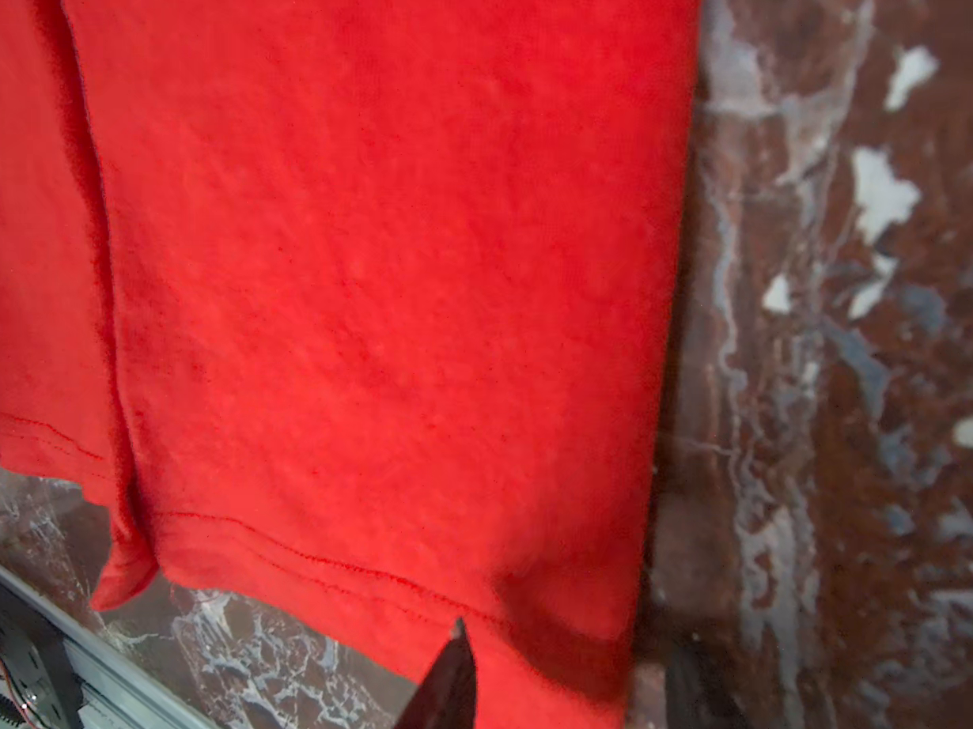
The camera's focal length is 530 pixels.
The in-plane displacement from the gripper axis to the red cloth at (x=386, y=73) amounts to 26 mm to the left and 87 mm up.
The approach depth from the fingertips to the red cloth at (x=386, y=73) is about 28 mm.
